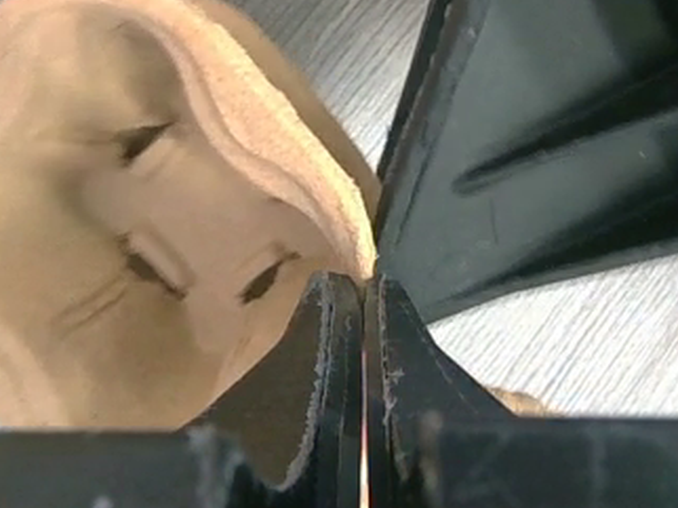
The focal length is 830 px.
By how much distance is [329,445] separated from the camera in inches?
3.03

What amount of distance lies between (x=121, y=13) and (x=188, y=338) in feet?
0.25

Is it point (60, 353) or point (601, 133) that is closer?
point (601, 133)

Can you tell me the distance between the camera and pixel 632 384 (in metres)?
0.33

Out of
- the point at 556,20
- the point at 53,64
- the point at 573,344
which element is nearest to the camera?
the point at 556,20

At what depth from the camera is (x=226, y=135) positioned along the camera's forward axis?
149 millimetres

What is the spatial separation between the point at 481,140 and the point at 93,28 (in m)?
0.08

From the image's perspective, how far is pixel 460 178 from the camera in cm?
14.3

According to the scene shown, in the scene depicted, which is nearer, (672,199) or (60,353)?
(672,199)

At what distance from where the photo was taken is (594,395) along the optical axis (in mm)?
326

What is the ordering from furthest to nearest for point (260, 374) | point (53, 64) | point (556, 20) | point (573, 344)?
point (573, 344)
point (53, 64)
point (556, 20)
point (260, 374)

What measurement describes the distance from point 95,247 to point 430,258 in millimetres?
84

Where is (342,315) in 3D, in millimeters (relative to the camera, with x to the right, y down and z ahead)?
(1, 9, 121)

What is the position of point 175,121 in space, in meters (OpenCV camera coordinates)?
(-0.034, -0.028, 0.176)

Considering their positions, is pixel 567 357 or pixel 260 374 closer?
pixel 260 374

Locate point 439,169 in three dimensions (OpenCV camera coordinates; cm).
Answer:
(1.7, -1.5, 14.3)

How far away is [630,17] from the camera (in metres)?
0.12

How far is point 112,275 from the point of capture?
0.20 meters

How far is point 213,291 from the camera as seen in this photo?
19.0 cm

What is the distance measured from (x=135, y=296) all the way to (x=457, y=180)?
0.290 feet

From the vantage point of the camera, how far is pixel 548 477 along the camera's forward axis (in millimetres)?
33

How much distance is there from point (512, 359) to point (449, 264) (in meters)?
0.17
